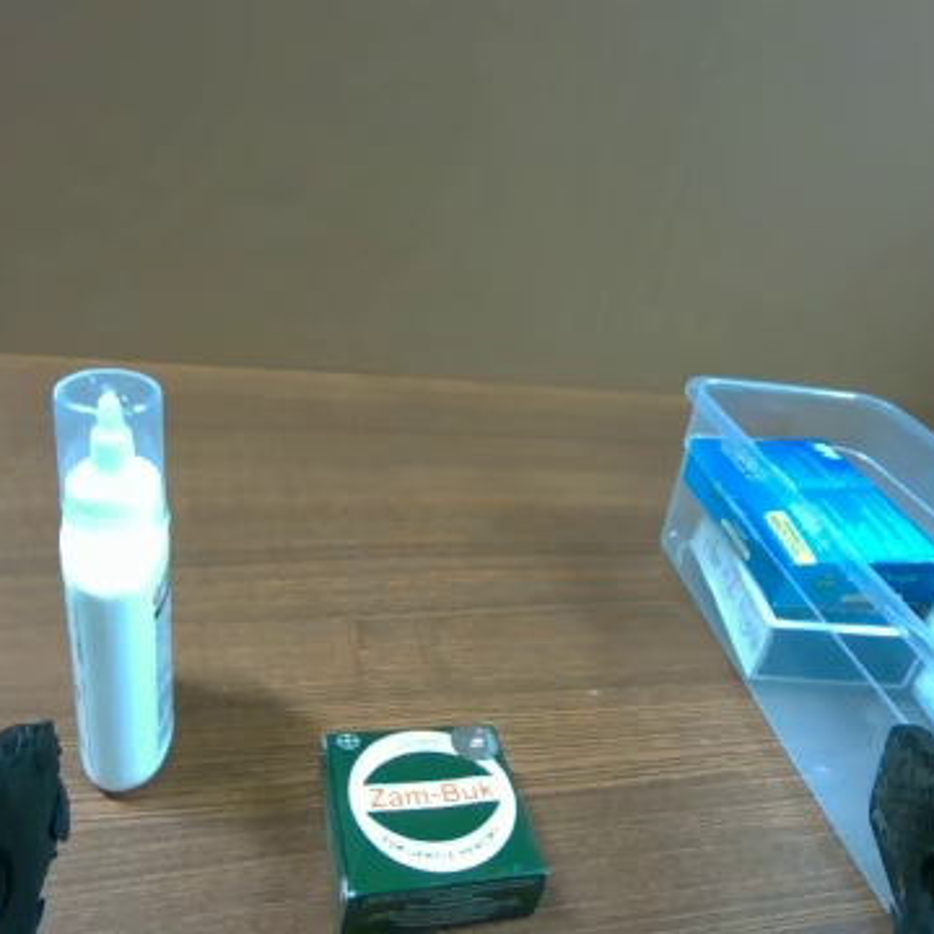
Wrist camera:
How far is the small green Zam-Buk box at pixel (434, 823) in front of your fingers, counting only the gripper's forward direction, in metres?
0.122 m
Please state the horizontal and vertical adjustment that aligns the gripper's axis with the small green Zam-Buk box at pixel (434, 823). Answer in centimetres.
Left 1.3 cm, down 14.9 cm
